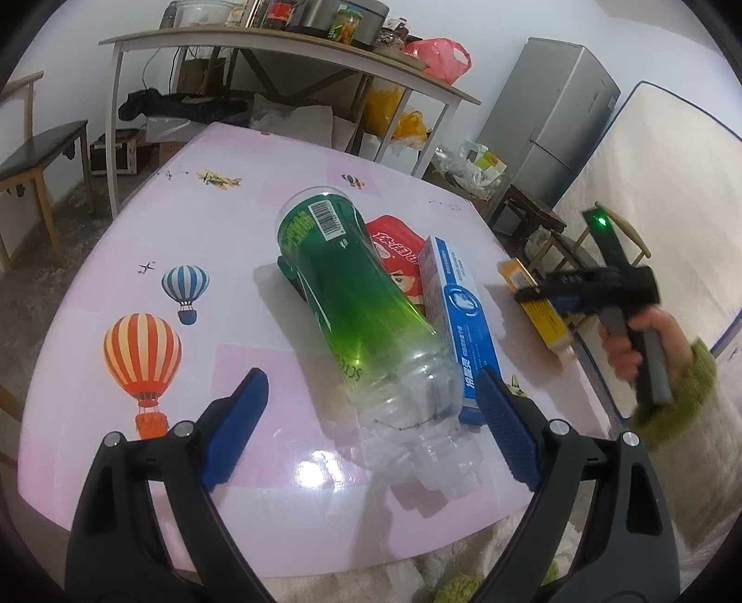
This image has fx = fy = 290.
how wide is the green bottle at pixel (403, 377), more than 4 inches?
No.
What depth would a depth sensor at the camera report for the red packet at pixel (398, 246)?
Around 13.8 inches.
